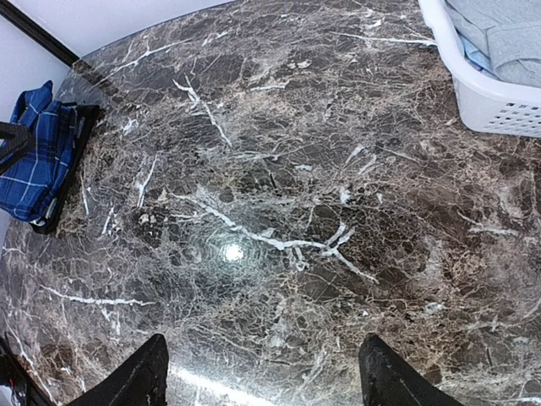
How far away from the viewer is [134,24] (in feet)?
1.663

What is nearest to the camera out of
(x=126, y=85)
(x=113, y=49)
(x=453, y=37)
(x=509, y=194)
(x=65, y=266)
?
(x=453, y=37)

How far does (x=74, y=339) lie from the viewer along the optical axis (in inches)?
12.30

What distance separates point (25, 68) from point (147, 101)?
0.505 m

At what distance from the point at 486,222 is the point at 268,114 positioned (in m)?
0.236

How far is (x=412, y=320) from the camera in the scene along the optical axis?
0.628ft

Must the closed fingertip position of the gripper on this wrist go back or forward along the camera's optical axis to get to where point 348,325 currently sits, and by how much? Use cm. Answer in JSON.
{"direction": "forward", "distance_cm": 11.5}

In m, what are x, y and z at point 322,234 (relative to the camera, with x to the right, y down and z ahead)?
(0.050, 0.026, 0.240)

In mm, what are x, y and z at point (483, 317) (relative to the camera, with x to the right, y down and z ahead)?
(173, 89, 169)

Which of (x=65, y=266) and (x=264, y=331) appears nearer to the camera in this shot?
(x=264, y=331)

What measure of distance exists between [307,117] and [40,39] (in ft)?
2.491

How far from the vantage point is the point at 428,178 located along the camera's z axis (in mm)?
219

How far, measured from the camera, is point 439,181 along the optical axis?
214 millimetres

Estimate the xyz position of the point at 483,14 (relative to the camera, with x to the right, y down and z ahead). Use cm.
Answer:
(21.4, -18.3, 18.1)

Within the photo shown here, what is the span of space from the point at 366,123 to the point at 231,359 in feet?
0.821

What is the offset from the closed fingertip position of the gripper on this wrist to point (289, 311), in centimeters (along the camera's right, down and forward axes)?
(2.2, 3.8, 13.6)

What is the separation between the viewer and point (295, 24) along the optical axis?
0.330 metres

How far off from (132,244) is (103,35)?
0.559m

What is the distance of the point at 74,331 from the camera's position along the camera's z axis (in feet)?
1.036

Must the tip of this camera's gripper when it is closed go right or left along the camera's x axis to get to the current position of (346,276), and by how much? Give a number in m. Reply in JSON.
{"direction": "right", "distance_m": 0.067}

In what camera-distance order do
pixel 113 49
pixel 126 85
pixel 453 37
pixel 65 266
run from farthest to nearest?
pixel 113 49
pixel 126 85
pixel 65 266
pixel 453 37

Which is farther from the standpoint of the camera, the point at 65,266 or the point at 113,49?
the point at 113,49

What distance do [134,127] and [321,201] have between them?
291 millimetres

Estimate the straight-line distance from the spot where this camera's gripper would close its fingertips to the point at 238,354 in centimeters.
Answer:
16.3

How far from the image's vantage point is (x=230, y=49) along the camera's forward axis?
1.170 feet

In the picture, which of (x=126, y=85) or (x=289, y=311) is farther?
(x=126, y=85)

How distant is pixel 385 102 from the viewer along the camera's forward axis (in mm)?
253
